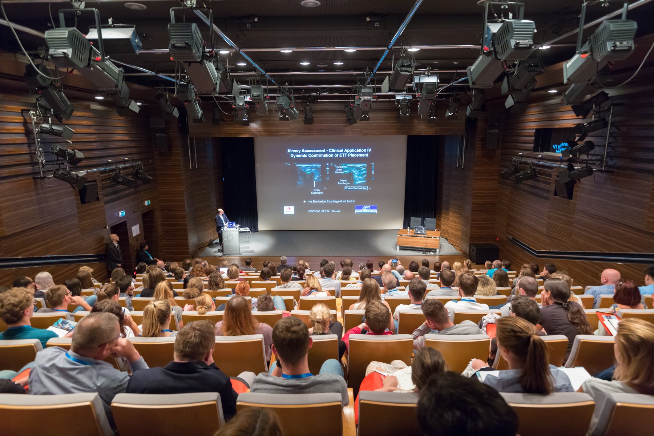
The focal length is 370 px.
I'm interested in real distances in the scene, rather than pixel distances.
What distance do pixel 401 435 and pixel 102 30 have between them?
4.61 m

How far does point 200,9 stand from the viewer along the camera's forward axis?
4418 mm

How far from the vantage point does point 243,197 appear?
14.2 metres

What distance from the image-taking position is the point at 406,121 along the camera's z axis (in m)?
11.1

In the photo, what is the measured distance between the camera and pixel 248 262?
8508 millimetres

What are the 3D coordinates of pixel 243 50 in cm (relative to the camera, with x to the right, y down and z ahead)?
(-132, -264, 577)

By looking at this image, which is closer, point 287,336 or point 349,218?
point 287,336

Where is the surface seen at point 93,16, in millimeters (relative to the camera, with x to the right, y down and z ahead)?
(-3137, -2711, 4922)

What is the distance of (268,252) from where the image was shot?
11.8 meters

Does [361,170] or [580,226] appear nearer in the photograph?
[580,226]

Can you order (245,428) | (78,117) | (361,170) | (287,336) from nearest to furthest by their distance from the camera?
(245,428), (287,336), (78,117), (361,170)

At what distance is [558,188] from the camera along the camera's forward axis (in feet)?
24.2

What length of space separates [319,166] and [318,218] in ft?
6.54

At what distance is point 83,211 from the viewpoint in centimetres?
775

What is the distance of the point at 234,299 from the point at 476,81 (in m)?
3.53

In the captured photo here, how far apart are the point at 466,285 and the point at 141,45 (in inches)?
176

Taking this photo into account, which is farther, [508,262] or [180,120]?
[180,120]

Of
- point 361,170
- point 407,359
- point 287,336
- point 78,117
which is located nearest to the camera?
point 287,336

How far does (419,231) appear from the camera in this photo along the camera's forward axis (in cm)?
1219

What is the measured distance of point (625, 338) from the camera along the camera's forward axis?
6.28 feet

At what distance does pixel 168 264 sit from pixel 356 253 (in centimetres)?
544

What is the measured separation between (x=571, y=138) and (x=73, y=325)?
8.75 m

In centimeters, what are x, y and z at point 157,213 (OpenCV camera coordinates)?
(-507, -13, 1096)
